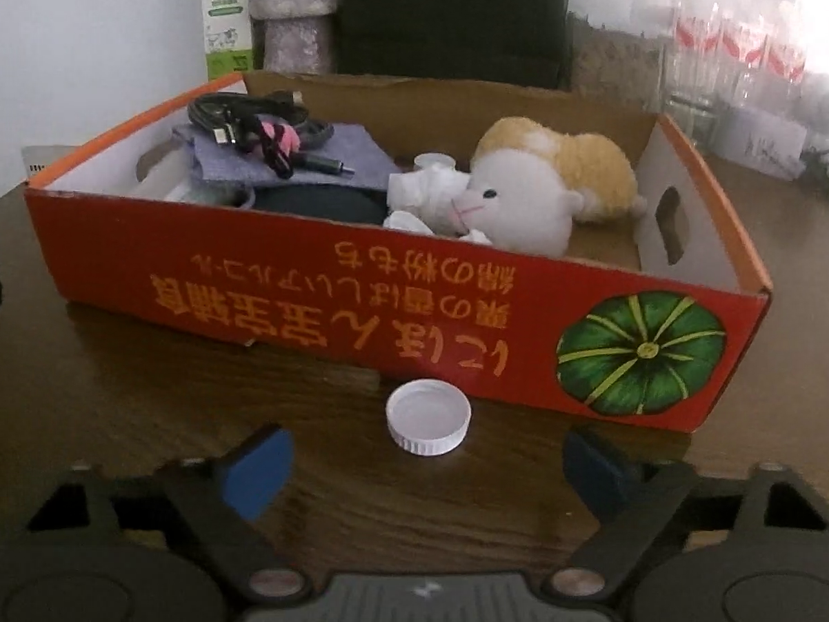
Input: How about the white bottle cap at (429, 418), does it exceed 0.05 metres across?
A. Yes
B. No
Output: B. No
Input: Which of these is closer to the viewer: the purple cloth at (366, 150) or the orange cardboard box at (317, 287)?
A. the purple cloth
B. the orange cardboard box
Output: B. the orange cardboard box
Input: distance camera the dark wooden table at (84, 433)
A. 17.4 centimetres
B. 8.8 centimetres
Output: A. 17.4 centimetres
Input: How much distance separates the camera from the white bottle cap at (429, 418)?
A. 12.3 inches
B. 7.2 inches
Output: B. 7.2 inches
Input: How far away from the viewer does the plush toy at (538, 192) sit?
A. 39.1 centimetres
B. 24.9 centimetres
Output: B. 24.9 centimetres
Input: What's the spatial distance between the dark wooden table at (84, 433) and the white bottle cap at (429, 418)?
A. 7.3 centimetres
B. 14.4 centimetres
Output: B. 14.4 centimetres
